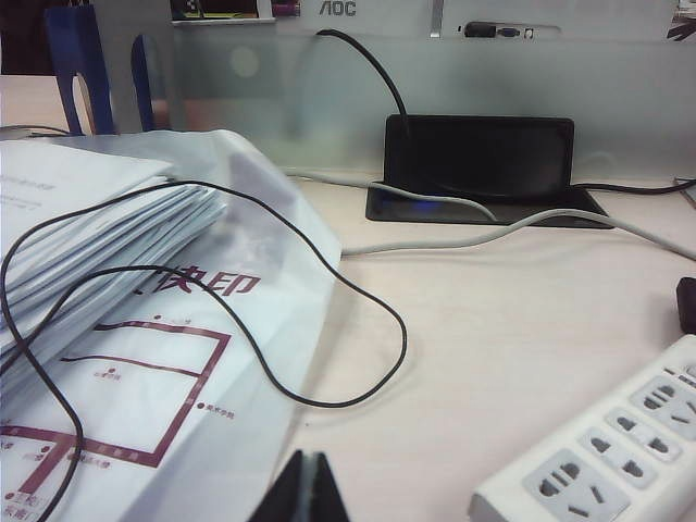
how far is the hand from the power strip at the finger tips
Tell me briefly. About 19.7 cm from the power strip.
